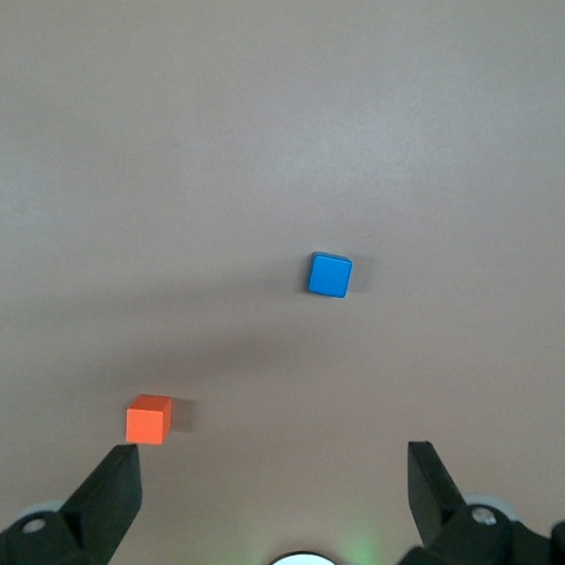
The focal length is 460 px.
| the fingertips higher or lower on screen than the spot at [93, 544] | higher |
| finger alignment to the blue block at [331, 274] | right by 5.0 centimeters and up by 2.2 centimeters |
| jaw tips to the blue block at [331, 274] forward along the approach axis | 43.8 centimeters |
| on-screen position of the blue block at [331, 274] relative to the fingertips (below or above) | above |
